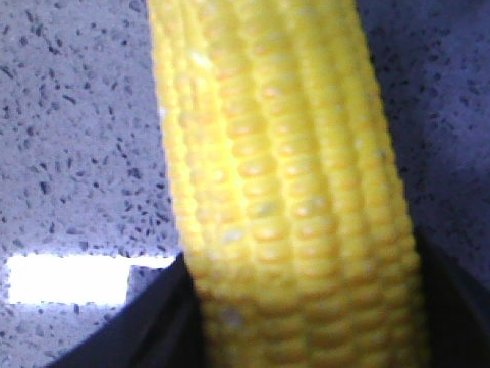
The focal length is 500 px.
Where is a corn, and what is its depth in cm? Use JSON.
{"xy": [290, 209], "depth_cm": 8.3}
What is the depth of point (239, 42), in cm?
8.5
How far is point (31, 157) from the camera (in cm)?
13.7
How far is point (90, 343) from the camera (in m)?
0.073
